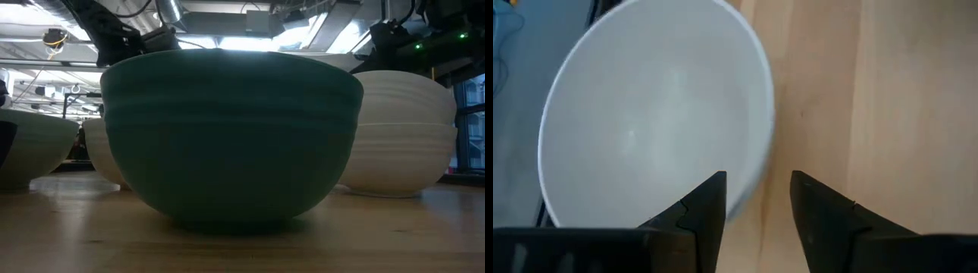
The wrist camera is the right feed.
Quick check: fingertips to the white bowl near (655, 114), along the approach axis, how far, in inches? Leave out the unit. 3
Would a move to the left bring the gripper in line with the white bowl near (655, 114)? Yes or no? yes
